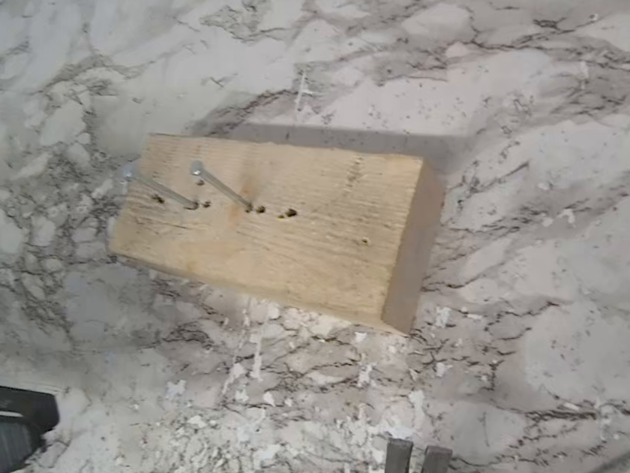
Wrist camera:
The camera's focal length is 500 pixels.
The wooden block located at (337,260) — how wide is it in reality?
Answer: Maybe 8.0cm.
